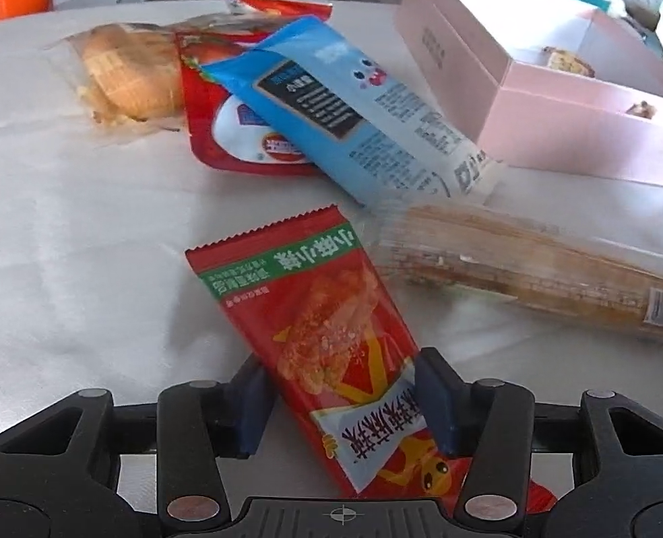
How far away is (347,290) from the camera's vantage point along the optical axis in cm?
15.2

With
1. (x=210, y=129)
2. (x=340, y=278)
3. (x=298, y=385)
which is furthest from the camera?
(x=210, y=129)

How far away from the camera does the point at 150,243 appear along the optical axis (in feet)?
0.638

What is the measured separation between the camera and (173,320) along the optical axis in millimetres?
173

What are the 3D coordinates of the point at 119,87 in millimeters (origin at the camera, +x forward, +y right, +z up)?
(220, -105, 88)

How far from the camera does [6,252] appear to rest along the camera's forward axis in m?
0.176

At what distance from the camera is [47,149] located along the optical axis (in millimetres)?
220

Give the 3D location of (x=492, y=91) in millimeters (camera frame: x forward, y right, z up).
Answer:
(246, 86, 94)

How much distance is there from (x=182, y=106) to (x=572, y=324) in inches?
8.67

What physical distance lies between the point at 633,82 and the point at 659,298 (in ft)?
0.888

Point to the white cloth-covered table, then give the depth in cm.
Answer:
(3, 234), 18.1 cm

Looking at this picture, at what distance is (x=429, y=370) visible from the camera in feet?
0.407

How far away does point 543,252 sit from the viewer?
0.620 ft

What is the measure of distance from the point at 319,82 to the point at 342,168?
0.052 metres

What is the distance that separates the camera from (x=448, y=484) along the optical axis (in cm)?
13.0

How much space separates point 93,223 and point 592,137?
10.87 inches

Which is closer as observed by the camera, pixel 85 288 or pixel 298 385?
pixel 298 385

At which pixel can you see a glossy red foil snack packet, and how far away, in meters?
(320, 328), 0.143 meters

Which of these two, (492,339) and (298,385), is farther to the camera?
(492,339)
